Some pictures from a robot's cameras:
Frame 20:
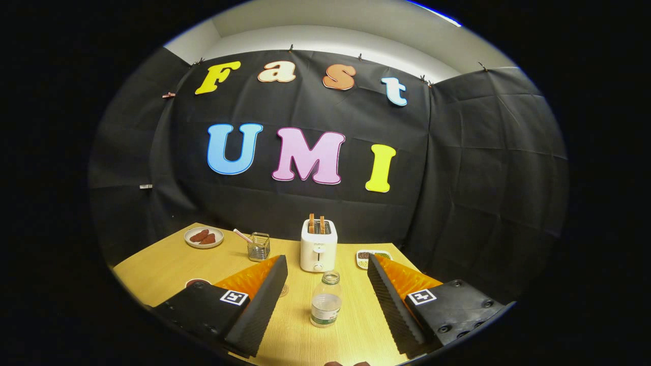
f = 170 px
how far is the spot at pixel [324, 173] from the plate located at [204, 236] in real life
Around 27.0 inches, point to point.
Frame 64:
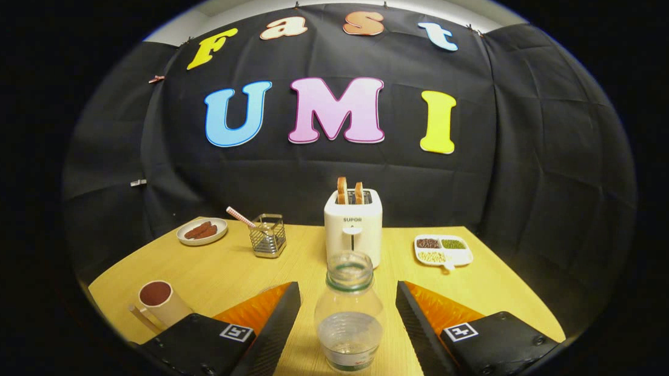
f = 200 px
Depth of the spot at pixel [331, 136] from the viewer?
It's 26.7 inches away.
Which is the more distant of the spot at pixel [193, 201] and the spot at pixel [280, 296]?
It would be the spot at pixel [193, 201].
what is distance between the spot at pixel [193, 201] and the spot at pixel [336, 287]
Around 39.3 inches.
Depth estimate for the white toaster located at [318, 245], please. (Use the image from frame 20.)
Maybe 19.3 inches.
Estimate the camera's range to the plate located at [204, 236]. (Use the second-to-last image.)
It's roughly 22.4 inches from the lens.
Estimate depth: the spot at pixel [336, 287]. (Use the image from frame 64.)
Close to 4.8 inches.
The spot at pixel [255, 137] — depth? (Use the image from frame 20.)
I'd say 29.4 inches.
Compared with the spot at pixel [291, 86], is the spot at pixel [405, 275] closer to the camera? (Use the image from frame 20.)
yep
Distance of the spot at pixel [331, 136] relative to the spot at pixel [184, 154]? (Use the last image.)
approx 28.3 inches
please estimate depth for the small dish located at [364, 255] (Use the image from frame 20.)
Close to 25.2 inches.
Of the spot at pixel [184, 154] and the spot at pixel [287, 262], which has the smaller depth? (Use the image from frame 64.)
The spot at pixel [287, 262] is nearer.
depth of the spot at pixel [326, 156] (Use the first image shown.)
The camera is 32.0 inches from the spot at pixel [326, 156].
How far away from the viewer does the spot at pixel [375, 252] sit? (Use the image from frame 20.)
That's 26.8 inches.
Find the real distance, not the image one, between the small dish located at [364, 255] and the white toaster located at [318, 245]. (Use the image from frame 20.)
10.4 inches
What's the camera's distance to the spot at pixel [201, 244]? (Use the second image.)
About 20.0 inches.
